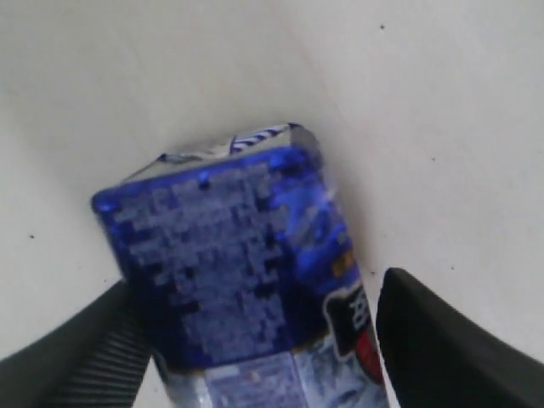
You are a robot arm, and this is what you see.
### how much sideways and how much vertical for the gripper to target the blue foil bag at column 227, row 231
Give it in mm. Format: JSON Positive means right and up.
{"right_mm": -8, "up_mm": 38}

